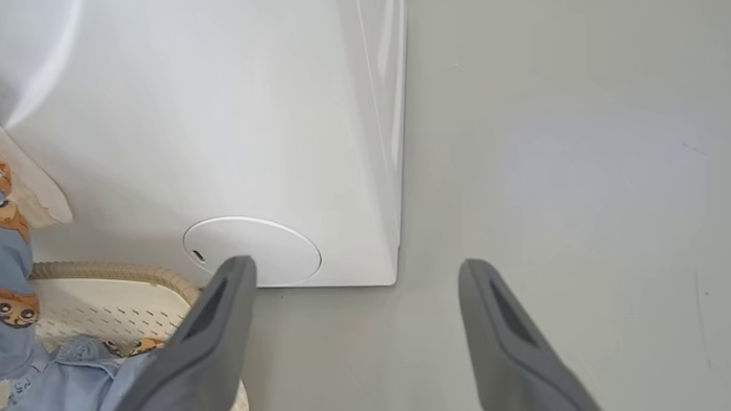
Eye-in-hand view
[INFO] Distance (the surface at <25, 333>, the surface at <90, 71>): 0.203 meters
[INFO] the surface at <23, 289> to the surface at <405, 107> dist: 0.385 meters
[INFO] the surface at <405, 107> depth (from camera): 0.554 meters
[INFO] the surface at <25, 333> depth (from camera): 0.340 meters
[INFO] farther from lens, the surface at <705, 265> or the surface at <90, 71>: The surface at <705, 265>
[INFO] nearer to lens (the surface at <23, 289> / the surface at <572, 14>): The surface at <23, 289>
